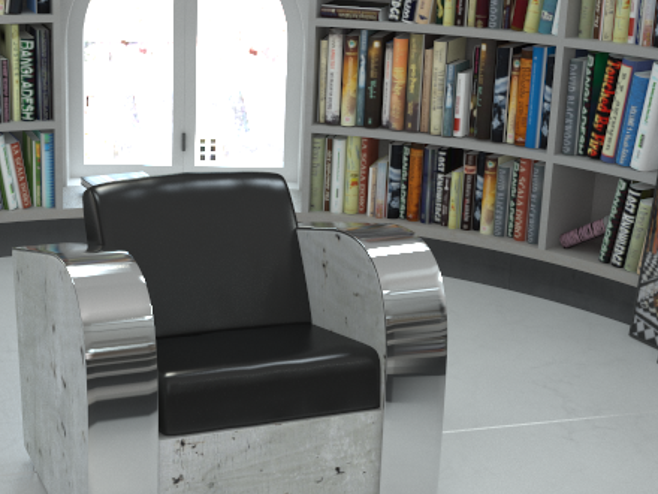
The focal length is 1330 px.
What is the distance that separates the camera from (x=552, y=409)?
3.79m

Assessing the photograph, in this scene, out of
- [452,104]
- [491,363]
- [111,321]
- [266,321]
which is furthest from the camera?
[452,104]

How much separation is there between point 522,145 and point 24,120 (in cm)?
180

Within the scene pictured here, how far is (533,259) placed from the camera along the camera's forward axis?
4.71m

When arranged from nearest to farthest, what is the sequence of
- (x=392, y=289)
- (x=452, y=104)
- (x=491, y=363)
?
(x=392, y=289), (x=491, y=363), (x=452, y=104)

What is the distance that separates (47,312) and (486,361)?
5.42 feet

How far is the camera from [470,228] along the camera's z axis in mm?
4879

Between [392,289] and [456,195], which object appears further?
[456,195]

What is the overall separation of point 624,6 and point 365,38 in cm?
93

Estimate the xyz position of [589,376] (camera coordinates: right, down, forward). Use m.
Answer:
(0.77, 0.38, 4.04)

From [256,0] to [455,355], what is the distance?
27225 millimetres

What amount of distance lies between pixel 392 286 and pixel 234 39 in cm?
2824

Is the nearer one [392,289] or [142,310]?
[142,310]

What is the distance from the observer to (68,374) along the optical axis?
2755 millimetres

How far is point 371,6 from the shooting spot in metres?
4.82

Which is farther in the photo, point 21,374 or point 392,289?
point 21,374

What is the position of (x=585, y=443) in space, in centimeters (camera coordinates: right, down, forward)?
(67, 52, 358)

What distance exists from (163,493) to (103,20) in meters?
27.4

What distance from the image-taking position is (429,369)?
2.95 metres

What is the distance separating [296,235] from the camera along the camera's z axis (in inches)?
129

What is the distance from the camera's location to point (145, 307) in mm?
2666

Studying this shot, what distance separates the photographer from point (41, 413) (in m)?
3.05

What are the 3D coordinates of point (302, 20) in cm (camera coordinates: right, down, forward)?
(-10, -88, 517)
